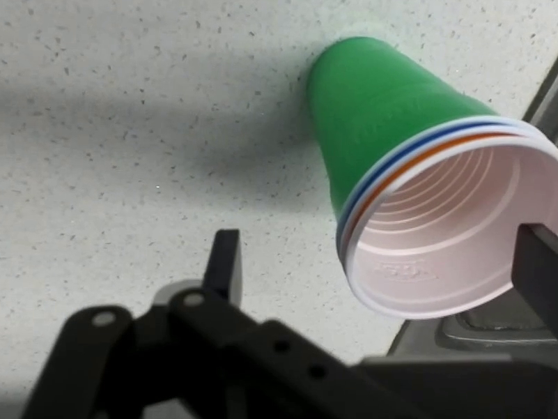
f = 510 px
<question>Is the spot at column 543, row 12 nearer the camera than the spot at column 143, row 13, or is it the reverse?
1) the spot at column 543, row 12
2) the spot at column 143, row 13</question>
<answer>2) the spot at column 143, row 13</answer>
<question>Is the spot at column 115, row 78 nearer the camera than the spot at column 425, row 302, or is it the reverse?
1) the spot at column 425, row 302
2) the spot at column 115, row 78</question>
<answer>1) the spot at column 425, row 302</answer>
<question>Is the spot at column 152, row 141 nearer the camera than the spot at column 370, row 256, or is it the reverse?
1) the spot at column 370, row 256
2) the spot at column 152, row 141</question>
<answer>1) the spot at column 370, row 256</answer>
